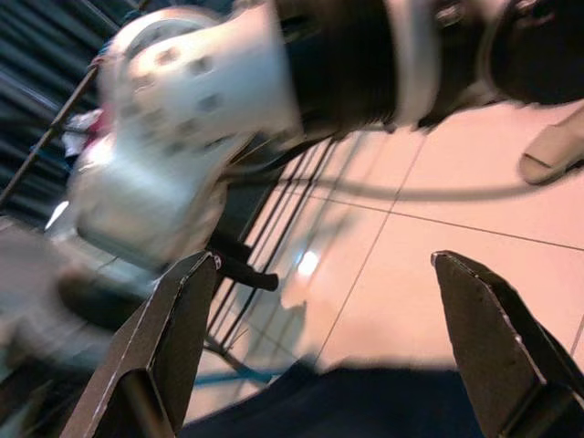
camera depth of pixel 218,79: 13.2 centimeters.
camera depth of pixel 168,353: 7.3 centimeters.
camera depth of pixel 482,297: 8.5 centimeters.
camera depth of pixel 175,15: 14.1 centimeters.
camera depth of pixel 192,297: 9.0 centimeters.
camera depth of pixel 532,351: 6.9 centimeters.
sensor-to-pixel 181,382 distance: 7.9 centimeters.
